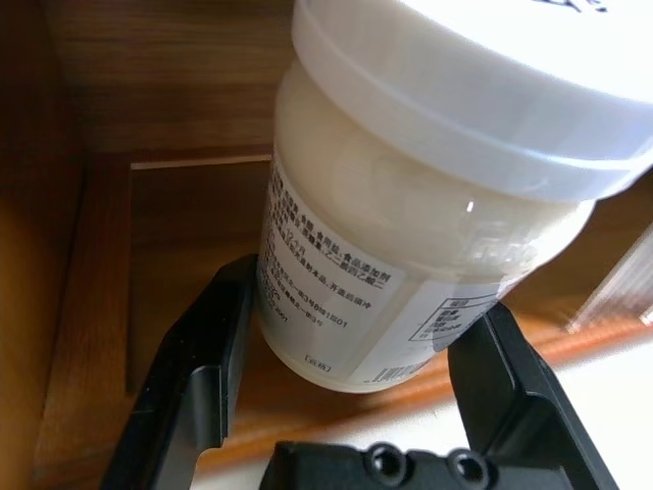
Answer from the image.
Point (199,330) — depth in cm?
7.5

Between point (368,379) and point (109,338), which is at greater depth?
point (109,338)

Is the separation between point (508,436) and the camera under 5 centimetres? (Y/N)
N

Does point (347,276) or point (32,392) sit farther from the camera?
point (32,392)

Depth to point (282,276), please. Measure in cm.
7.7

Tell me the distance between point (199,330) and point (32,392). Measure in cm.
5.9

